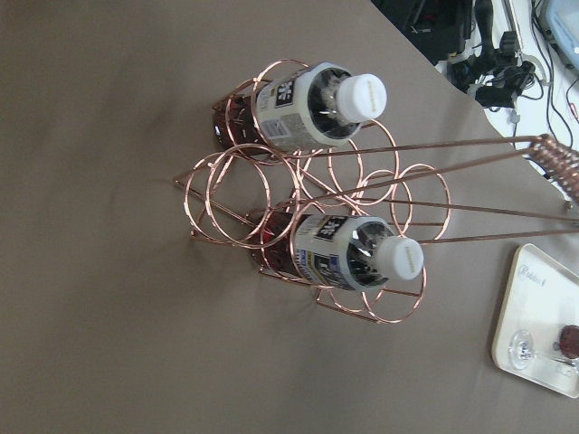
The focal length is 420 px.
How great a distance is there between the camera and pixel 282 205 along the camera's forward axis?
497 millimetres

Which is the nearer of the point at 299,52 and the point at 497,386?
the point at 299,52

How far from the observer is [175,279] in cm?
45.6

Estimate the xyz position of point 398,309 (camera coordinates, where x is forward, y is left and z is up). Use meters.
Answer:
(0.643, -0.166, -0.138)

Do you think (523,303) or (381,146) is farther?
(523,303)

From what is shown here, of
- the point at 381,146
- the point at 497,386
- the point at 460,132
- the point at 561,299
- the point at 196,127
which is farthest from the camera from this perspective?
the point at 561,299

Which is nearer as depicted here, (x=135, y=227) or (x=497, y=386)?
(x=135, y=227)

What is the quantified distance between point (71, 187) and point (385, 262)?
297 mm

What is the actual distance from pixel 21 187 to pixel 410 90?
515 mm

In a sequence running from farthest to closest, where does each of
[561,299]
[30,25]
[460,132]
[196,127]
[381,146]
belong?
[561,299] > [460,132] > [381,146] > [196,127] > [30,25]

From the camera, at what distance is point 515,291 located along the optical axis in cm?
81.3

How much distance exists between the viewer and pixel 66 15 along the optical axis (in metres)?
0.385

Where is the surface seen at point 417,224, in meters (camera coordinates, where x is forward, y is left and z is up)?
(0.653, -0.198, -0.008)

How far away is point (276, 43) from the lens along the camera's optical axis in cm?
50.1

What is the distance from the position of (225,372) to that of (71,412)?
162 mm

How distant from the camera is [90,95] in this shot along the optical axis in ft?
1.313

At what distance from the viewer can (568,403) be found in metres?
0.960

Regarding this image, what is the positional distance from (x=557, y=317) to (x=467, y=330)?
1.049 feet

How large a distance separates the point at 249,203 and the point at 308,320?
178 mm

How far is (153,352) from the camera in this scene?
0.448 m

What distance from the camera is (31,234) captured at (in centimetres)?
38.2

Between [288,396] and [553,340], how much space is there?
67.6 centimetres

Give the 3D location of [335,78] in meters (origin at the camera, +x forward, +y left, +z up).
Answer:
(0.342, -0.037, 0.115)
